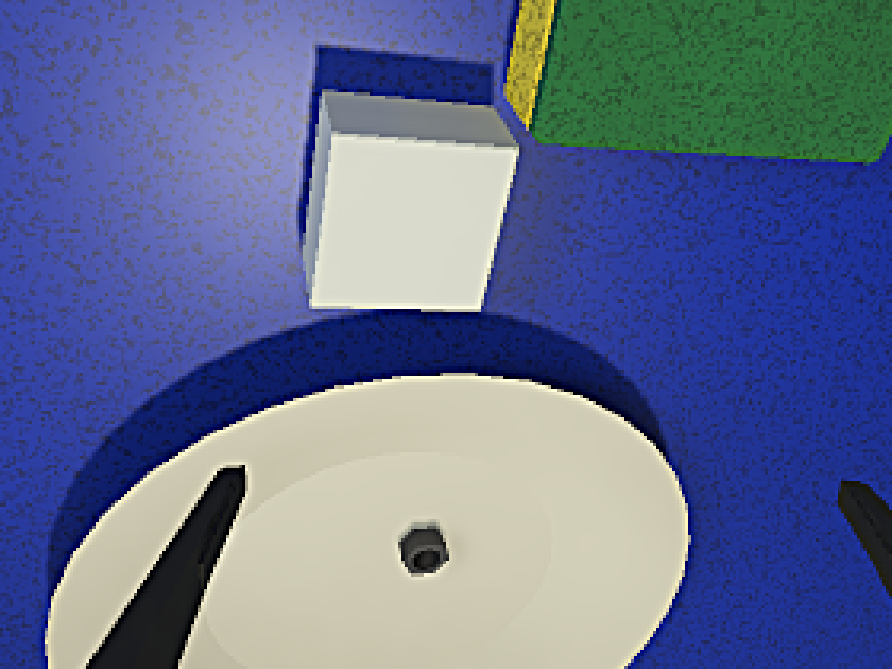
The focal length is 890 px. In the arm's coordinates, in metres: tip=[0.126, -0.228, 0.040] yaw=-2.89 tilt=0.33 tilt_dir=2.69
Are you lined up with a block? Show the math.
Block: pixel (406, 202)
Spot straight below the gripper: (419, 181)
Gap right in the image ≈ -0.004 m
Gap up in the image ≈ -0.006 m
Image right, in the arm's axes = (cos(yaw), sin(yaw)) = (cos(-2.89), sin(-2.89)) = (-0.969, -0.249)
Image up, in the arm's axes = (-sin(yaw), cos(yaw)) = (0.249, -0.969)
Move = gap right * image right + gap up * image up = -0.004 * (-0.969, -0.249) + (-0.006) * (0.249, -0.969) = (0.002, 0.007) m
New position = tip + move = (0.126, -0.228) + (0.002, 0.007) = (0.128, -0.221) m
Distance to move = sqrt(0.002^2 + 0.007^2) = 0.007 m
Lined up (within 0.02 m)? 0.007 < 0.02, so yes
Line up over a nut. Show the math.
Nut: pixel (425, 552)
Spot straight below the gripper: (419, 181)
Gap right in the image ≈ 0.004 m
Gap up in the image ≈ -0.176 m
Image right, in the arm's axes = (cos(yaw), sin(yaw)) = (cos(-2.89), sin(-2.89)) = (-0.969, -0.249)
Image up, in the arm's axes = (-sin(yaw), cos(yaw)) = (0.249, -0.969)
Move = gap right * image right + gap up * image up = 0.004 * (-0.969, -0.249) + (-0.176) * (0.249, -0.969) = (-0.048, 0.170) m
New position = tip + move = (0.126, -0.228) + (-0.048, 0.170) = (0.078, -0.058) m
Distance to move = sqrt((-0.048)^2 + 0.170^2) = 0.177 m
Already lined up (within 0.02 m)? 0.177 >= 0.02, so no
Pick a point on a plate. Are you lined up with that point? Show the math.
Plate: pixel (342, 606)
Spot straight below the gripper: (419, 181)
Gap right in the image ≈ -0.029 m
Gap up in the image ≈ -0.200 m
Image right, in the arm's axes = (cos(yaw), sin(yaw)) = (cos(-2.89), sin(-2.89)) = (-0.969, -0.249)
Image up, in the arm's axes = (-sin(yaw), cos(yaw)) = (0.249, -0.969)
Move = gap right * image right + gap up * image up = -0.029 * (-0.969, -0.249) + (-0.200) * (0.249, -0.969) = (-0.022, 0.201) m
New position = tip + move = (0.126, -0.228) + (-0.022, 0.201) = (0.104, -0.027) m
Distance to move = sqrt((-0.022)^2 + 0.201^2) = 0.202 m
Lined up (within 0.02 m)? 0.202 >= 0.02, so no
